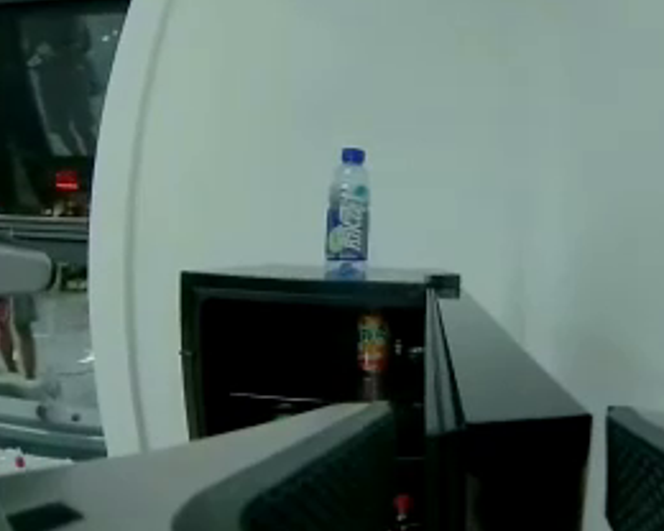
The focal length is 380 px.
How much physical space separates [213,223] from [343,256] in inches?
16.20

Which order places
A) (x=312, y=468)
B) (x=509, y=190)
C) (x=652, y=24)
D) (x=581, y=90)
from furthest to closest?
(x=509, y=190), (x=581, y=90), (x=652, y=24), (x=312, y=468)

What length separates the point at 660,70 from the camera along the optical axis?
43.4cm

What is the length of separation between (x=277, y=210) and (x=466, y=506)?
875 millimetres

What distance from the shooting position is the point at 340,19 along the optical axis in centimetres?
91.2

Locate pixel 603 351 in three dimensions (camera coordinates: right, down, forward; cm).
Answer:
(50.8, 18.6, 62.2)

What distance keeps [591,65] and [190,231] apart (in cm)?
96.3

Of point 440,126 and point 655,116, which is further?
point 440,126

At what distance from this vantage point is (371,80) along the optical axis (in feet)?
3.00

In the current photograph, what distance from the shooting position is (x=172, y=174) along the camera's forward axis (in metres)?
0.93

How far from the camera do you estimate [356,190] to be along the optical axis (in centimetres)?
64.2

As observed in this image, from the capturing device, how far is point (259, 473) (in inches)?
3.08

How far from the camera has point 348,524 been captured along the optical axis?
97 millimetres

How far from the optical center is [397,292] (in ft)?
1.67

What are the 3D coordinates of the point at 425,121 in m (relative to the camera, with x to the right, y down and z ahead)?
(0.214, -0.359, 0.912)

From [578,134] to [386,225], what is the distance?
49.4 centimetres

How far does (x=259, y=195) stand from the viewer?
36.45 inches

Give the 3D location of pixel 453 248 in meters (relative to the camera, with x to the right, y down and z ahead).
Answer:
(0.289, -0.038, 0.918)

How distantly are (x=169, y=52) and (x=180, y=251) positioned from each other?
1.563 feet

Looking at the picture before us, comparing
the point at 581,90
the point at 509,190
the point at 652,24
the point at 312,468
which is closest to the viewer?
the point at 312,468

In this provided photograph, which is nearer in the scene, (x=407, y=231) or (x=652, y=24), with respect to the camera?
(x=652, y=24)

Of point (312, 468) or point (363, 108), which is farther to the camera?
point (363, 108)

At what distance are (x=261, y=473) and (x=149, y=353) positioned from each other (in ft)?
3.18
